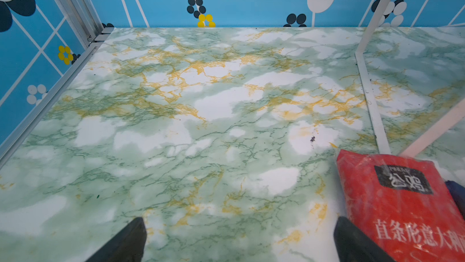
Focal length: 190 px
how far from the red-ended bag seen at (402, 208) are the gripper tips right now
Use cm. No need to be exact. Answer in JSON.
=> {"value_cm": 13}
